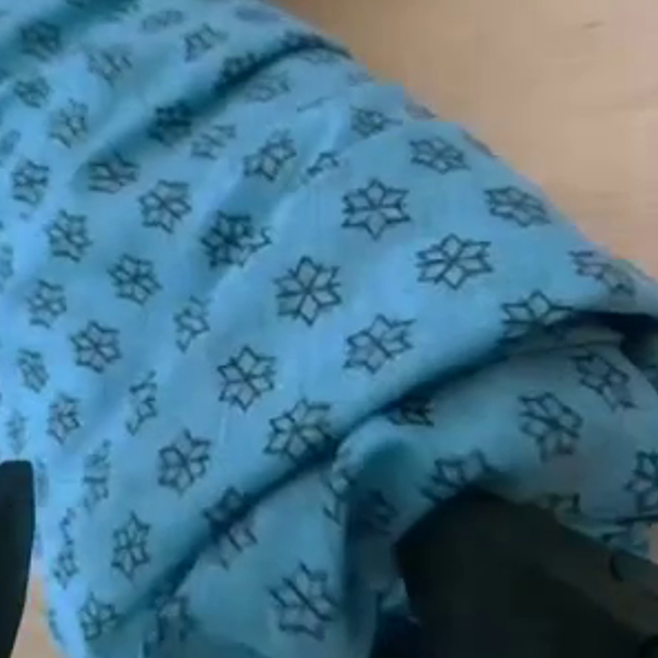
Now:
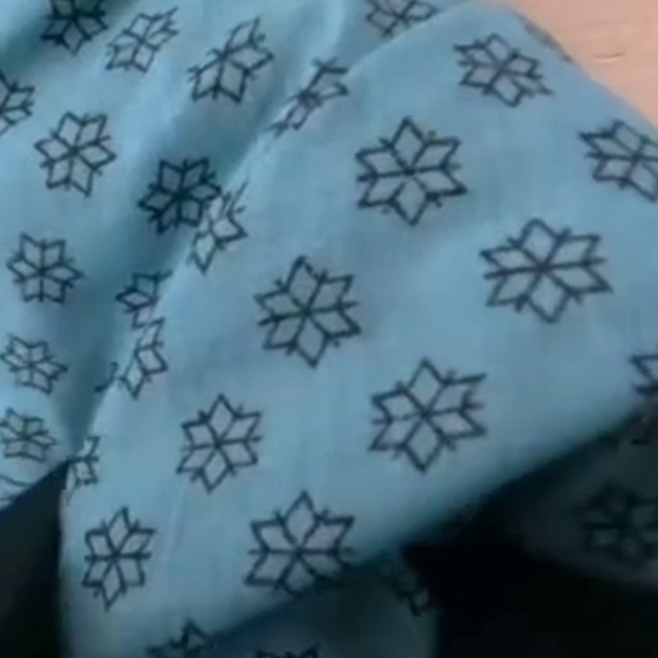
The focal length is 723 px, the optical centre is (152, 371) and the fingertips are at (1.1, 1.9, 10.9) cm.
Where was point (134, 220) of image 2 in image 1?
[198, 252]
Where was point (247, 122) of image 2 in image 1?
[276, 192]
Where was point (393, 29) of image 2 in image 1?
[370, 133]
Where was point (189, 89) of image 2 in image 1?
[242, 170]
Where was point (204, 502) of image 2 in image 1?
[240, 417]
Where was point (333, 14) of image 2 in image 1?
[334, 126]
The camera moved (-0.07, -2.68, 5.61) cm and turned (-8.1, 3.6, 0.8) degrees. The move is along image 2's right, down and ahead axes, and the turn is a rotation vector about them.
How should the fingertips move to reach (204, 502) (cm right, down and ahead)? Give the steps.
Match in image 1: (240, 417)
Lens distortion: small
With the camera's turn undone = (240, 417) rotated by (8.1, -3.6, -0.8) degrees = (194, 314)
Disparity in y = 314 - 502 = -188 px
Pixels from centre = 314 - 371 = -57 px
Depth = (focal length · move down - pixels from centre · move ahead) / disparity = (723 · (-2.68) - (-57) · 5.61) / (-188) = (-1937.64 - (-319.77)) / (-188) = -1617.87 / (-188) = 8.6 cm
Right of the camera = (x - centre x) · depth / focal length = (204 - 152) · 8.6 / 723 = 0.6 cm
Down from the camera = (y - centre y) · depth / focal length = (502 - 371) · 8.6 / 723 = 1.6 cm
From the fingertips = (right, down, depth) - fingertips = (0.6, 1.6, 8.6) - (1.1, 1.9, 10.9) = (-0.5, -0.3, -2.3) cm
If I closed now, would that point be between the fingertips? maybe
